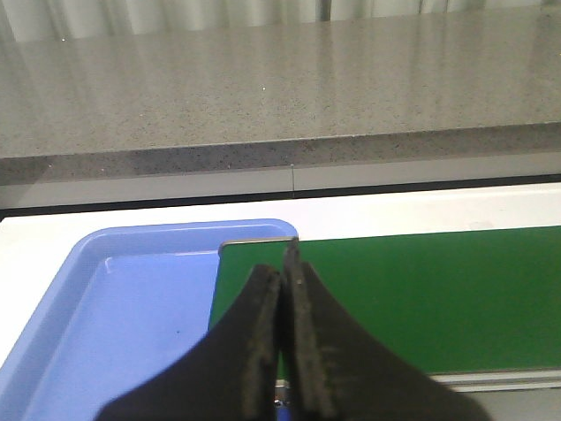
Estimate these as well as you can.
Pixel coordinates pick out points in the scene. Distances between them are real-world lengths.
The direct distance between point 238,223 and point 289,225 works out to sixty-three millimetres.
Point 155,115 lies at roughly six hundred fifty millimetres from the camera.
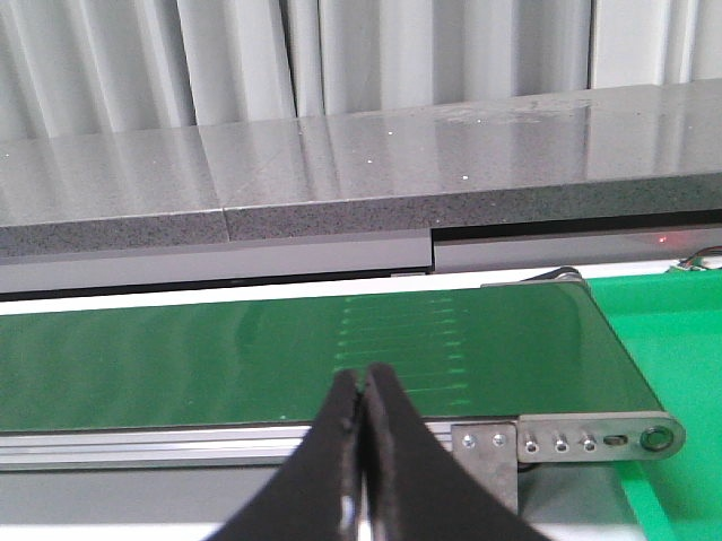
The direct distance between point 170,57 and point 55,302 works out to seven hundred four millimetres.
Point 396,59 lies at roughly one thousand one hundred fifty-six millimetres from the camera.
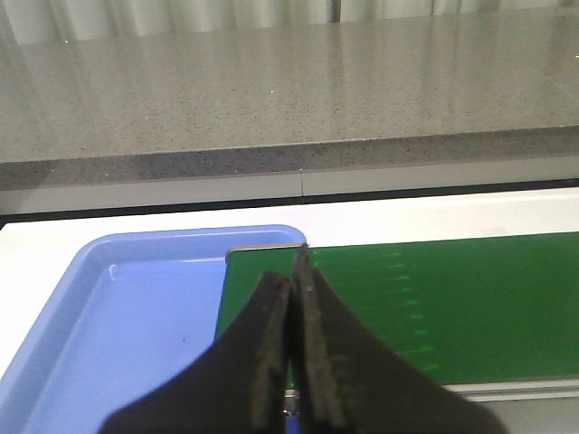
The direct distance between point 314,262 and point 90,284 works out to two hundred sixty-one millimetres.
Point 357,363 lies at roughly seventy-one millimetres from the camera.
